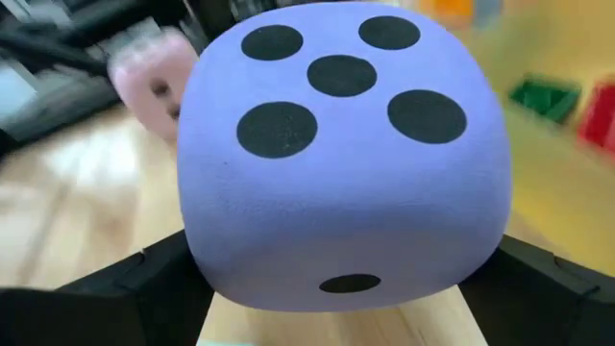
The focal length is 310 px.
Can you work out the 3D position of the pink die relative to the camera? Please use x forward, y left, z up and give the numbers in cm.
Answer: 28.4, 14.5, 9.9
